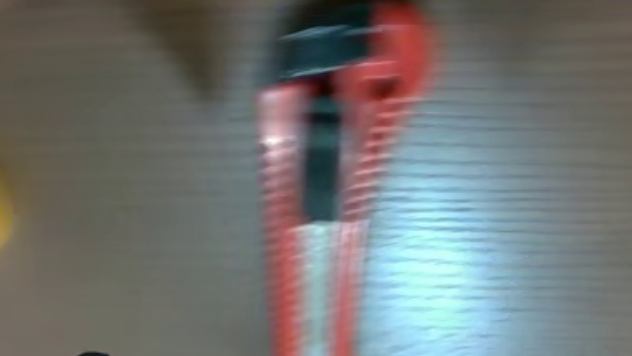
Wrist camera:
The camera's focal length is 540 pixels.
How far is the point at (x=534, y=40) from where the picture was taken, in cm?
12.4
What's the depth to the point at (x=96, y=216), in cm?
15.8
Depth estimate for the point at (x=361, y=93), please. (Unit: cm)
12.4
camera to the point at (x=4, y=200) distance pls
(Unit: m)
0.157
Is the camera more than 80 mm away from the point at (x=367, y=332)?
Yep
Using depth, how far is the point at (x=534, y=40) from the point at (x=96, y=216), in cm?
12.8
